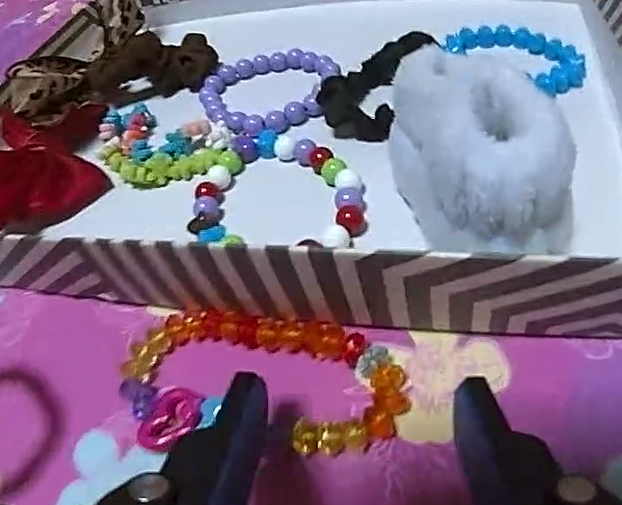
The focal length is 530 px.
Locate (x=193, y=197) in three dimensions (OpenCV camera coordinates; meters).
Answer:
(-0.047, -0.022, 0.205)

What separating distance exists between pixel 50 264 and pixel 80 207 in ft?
0.20

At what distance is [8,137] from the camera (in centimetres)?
24.6

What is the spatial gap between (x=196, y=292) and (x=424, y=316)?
0.219 ft

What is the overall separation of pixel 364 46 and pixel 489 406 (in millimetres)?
206

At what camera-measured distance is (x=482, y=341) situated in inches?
5.49

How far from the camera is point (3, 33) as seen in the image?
1.569 feet

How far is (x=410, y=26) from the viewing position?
260 millimetres

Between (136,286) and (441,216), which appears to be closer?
(441,216)

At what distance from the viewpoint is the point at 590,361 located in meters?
0.13

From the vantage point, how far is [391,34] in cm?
25.7

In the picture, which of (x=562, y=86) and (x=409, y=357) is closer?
(x=409, y=357)

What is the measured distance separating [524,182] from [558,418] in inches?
2.42

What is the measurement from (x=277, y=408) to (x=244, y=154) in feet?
0.35

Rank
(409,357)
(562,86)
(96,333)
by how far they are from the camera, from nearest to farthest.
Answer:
(409,357)
(96,333)
(562,86)

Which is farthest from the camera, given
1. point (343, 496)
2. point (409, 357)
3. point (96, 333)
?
point (96, 333)

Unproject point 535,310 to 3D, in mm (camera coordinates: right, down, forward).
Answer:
(56, 15, 123)

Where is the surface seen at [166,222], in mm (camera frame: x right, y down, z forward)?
(-57, -11, 200)

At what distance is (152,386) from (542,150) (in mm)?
128

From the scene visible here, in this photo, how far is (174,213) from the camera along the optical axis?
7.96 inches

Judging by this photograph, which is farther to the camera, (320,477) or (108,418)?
(108,418)

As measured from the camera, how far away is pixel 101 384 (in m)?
0.16

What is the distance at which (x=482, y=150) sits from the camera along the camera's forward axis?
0.12 meters
